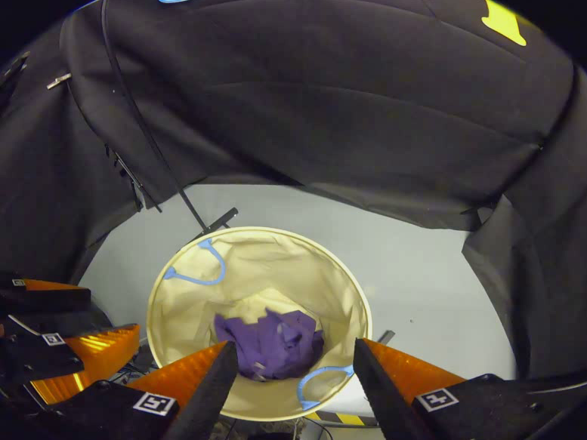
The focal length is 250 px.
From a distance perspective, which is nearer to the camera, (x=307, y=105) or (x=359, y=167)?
(x=307, y=105)

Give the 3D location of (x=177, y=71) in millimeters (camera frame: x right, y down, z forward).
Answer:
(-354, -537, 553)

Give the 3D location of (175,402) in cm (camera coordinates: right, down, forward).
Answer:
(-4.8, 8.2, 6.1)

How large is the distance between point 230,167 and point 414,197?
773mm

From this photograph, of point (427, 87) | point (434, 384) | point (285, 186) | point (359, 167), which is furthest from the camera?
point (285, 186)

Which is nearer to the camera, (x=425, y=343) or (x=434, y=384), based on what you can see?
(x=434, y=384)

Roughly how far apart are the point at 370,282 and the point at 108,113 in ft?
4.209

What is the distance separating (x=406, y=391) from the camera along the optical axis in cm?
7.1

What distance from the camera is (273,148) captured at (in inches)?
32.62

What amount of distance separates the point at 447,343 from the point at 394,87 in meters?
1.019

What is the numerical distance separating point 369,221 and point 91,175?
1281mm

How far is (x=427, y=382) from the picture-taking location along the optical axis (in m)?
0.075

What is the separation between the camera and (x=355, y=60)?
0.466 meters

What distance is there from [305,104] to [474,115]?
50.7 centimetres

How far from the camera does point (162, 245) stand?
2.948 feet

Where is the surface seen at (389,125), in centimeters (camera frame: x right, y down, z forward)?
(28.6, -32.7, 64.0)

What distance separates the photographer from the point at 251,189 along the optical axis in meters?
1.061

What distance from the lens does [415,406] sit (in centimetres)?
5.7

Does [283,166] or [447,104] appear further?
[283,166]

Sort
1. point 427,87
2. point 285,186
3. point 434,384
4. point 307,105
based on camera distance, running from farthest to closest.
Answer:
1. point 285,186
2. point 307,105
3. point 427,87
4. point 434,384

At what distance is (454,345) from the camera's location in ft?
2.241

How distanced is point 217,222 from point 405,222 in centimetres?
79.1

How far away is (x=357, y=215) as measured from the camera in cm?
100.3
